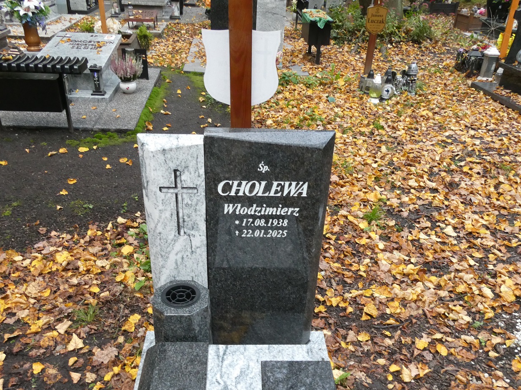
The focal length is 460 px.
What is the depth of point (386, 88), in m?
4.14
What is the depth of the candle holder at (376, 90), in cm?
412.8
